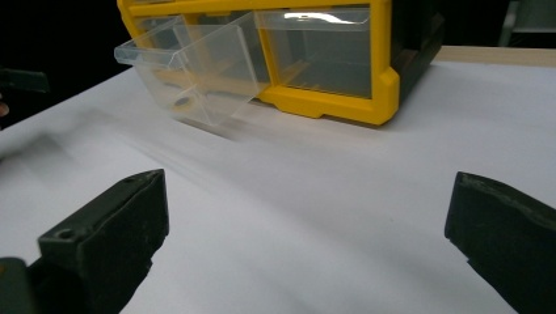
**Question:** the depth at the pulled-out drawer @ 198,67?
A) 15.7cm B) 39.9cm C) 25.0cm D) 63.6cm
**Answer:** C

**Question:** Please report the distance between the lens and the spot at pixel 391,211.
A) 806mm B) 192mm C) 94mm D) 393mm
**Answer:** B

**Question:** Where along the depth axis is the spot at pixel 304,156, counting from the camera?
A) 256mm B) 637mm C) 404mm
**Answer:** A

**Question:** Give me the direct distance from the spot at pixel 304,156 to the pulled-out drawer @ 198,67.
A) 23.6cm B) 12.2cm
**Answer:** B

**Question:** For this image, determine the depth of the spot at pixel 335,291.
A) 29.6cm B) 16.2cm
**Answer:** B

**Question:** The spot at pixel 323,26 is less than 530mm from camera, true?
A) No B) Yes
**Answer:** B

